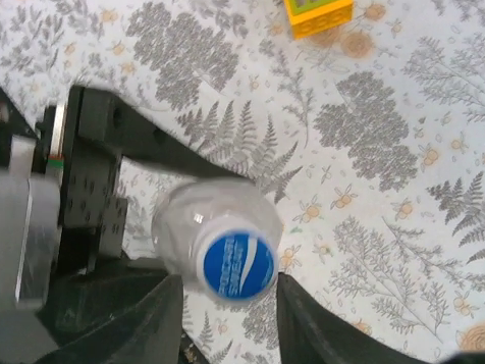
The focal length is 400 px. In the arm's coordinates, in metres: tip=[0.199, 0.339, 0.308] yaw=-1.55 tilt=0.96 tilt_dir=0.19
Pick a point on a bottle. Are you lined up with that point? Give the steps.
Bottle: at (216, 227)
Spot straight below the gripper: (229, 283)
Gap right in the picture ~ -0.003 m
Gap up in the picture ~ 0.020 m
Picture right, in the arm's axes = (cos(yaw), sin(yaw)) = (cos(-1.55), sin(-1.55)) = (0.021, -1.000)
Picture up, in the arm's axes = (-sin(yaw), cos(yaw)) = (1.000, 0.021)
Move = gap right * picture right + gap up * picture up = -0.003 * (0.021, -1.000) + 0.020 * (1.000, 0.021) = (0.020, 0.003) m
New position = tip + move = (0.199, 0.339) + (0.020, 0.003) = (0.219, 0.342) m
Length of the move = sqrt(0.020**2 + 0.003**2) = 0.02022 m
Lined up (within 0.02 m)? 0.02022 >= 0.02, so no
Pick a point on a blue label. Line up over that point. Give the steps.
Blue label: at (238, 262)
Spot straight below the gripper: (229, 283)
Gap right in the picture ~ 0.006 m
Gap up in the picture ~ 0.008 m
Picture right, in the arm's axes = (cos(yaw), sin(yaw)) = (cos(-1.55), sin(-1.55)) = (0.021, -1.000)
Picture up, in the arm's axes = (-sin(yaw), cos(yaw)) = (1.000, 0.021)
Move = gap right * picture right + gap up * picture up = 0.006 * (0.021, -1.000) + 0.008 * (1.000, 0.021) = (0.008, -0.006) m
New position = tip + move = (0.199, 0.339) + (0.008, -0.006) = (0.207, 0.333) m
Length of the move = sqrt(0.008**2 + (-0.006)**2) = 0.010 m
Lined up before the move (within 0.02 m)? 0.010 < 0.02, so yes
